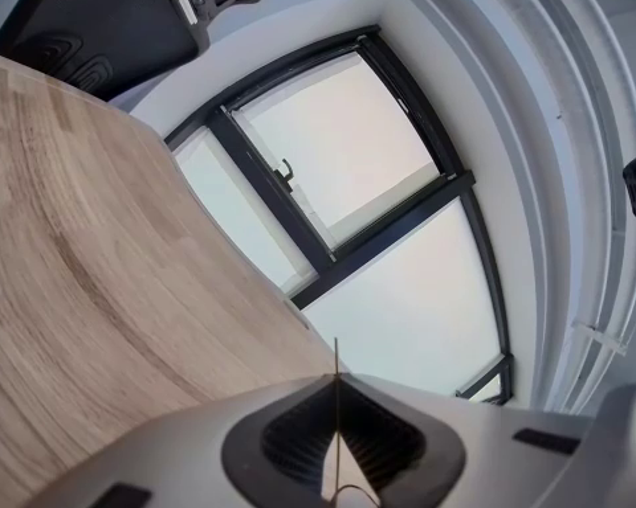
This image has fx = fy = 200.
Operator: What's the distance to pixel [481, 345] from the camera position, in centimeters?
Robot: about 118.8 centimeters
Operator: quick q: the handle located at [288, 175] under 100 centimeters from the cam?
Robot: yes
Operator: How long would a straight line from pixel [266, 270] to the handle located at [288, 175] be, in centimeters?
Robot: about 43.1 centimeters
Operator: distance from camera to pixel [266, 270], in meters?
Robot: about 0.902 meters
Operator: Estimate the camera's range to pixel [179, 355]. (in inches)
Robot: about 6.4 inches
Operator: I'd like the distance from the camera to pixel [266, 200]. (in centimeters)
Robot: about 82.2 centimeters
